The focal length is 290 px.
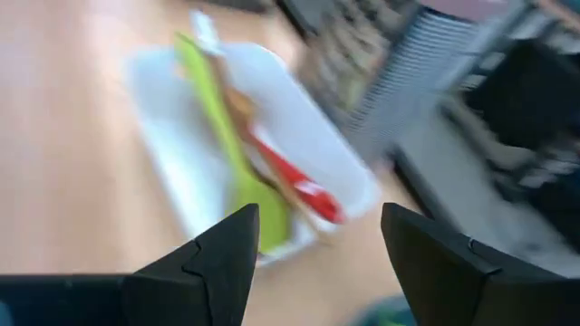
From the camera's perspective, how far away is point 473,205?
173.8cm

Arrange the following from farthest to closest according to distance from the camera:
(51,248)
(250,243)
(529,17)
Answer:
(529,17) > (51,248) > (250,243)

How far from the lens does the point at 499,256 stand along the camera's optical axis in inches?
2.58

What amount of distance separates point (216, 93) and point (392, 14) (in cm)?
14.7

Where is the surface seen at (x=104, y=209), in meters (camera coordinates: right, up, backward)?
(-0.149, -0.035, -0.232)

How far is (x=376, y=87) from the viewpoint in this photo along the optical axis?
0.236 m

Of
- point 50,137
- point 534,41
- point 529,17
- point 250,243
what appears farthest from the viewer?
point 529,17

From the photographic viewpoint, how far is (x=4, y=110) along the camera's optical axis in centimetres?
25.1

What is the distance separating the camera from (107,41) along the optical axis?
0.339 m

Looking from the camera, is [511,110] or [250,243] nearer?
[250,243]

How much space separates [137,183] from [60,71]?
154mm

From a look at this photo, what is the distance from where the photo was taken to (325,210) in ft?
0.641

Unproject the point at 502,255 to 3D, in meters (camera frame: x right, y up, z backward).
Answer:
(0.048, -0.020, -0.066)

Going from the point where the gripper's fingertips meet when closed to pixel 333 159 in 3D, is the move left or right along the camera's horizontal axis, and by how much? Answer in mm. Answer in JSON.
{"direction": "right", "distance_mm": 26}

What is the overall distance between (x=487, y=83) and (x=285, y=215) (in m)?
2.278

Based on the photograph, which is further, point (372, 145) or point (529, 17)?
point (529, 17)

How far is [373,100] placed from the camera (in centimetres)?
24.5

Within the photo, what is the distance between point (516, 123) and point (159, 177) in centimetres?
226.1

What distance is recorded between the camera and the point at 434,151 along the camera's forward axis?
1.927 m

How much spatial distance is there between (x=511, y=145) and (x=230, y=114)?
224.1 cm

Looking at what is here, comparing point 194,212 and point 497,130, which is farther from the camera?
point 497,130

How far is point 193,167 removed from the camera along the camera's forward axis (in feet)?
0.900

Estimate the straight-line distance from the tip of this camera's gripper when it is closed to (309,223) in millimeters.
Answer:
82

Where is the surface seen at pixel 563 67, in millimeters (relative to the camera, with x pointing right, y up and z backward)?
(1530, 557, -1650)

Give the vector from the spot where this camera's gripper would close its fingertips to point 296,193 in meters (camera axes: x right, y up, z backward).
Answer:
(-0.007, 0.000, -0.096)

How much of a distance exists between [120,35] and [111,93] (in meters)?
0.101

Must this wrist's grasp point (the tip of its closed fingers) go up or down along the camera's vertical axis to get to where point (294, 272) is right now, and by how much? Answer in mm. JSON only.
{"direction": "down", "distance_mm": 73}
